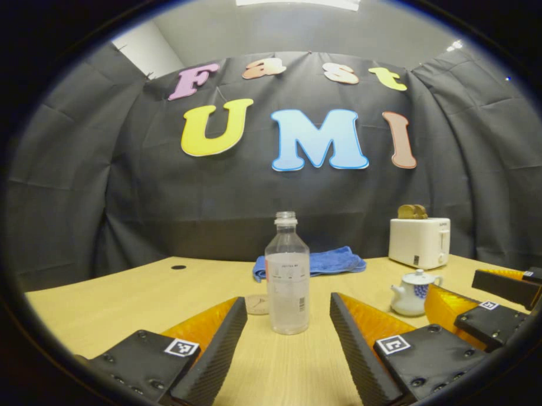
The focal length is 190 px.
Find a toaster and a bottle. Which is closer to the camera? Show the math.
Toaster: pixel (420, 236), depth ≈ 45.2 cm
Bottle: pixel (286, 252), depth ≈ 23.7 cm
Depths: 23.7 < 45.2
Answer: bottle
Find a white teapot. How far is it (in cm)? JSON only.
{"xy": [407, 304], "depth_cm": 23.2}
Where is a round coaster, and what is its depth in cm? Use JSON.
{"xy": [257, 305], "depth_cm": 34.6}
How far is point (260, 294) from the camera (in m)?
0.398
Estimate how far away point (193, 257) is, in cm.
71.8
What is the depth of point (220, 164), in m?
0.706
